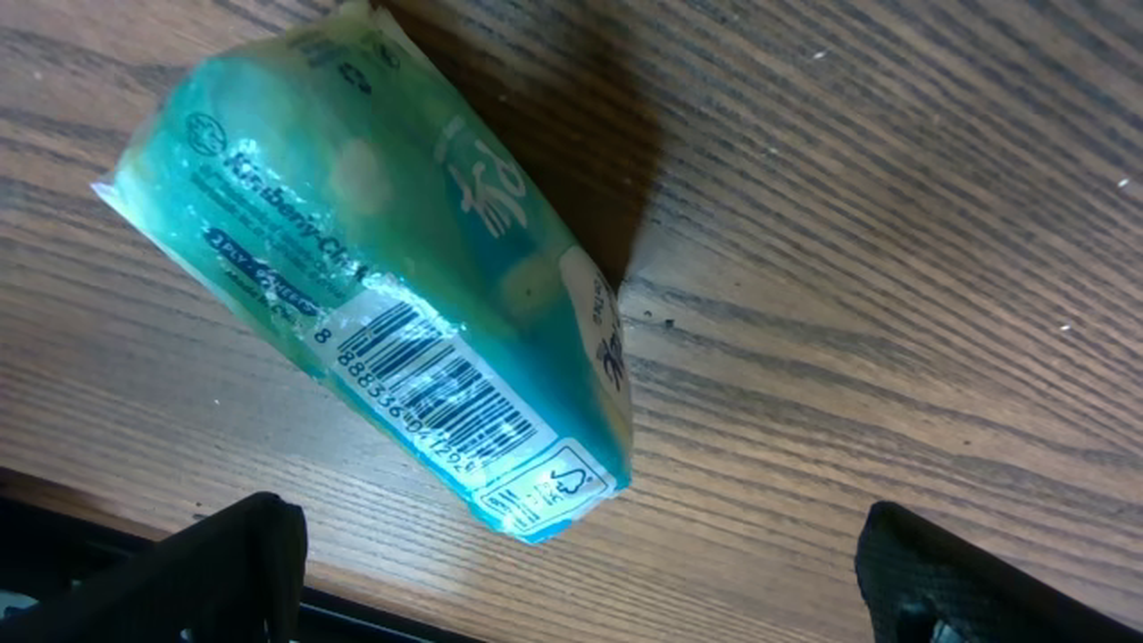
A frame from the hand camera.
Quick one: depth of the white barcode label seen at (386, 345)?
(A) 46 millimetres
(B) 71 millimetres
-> B
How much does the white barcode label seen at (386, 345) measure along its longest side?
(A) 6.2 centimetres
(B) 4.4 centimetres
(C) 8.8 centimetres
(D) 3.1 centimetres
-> D
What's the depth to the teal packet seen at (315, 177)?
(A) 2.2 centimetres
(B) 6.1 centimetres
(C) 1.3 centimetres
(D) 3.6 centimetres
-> B
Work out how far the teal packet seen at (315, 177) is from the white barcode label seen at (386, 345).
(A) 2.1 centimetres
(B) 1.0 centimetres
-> A
